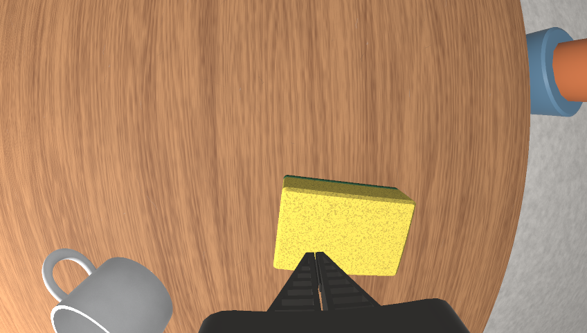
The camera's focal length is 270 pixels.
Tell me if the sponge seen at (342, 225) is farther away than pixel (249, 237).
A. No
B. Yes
A

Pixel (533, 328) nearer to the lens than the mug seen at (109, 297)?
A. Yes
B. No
B

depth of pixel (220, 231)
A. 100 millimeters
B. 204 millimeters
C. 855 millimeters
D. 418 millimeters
B

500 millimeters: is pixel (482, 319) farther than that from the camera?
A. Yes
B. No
B

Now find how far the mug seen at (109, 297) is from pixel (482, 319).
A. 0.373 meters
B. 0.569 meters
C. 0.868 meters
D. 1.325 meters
A

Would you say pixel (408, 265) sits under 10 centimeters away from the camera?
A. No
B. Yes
A

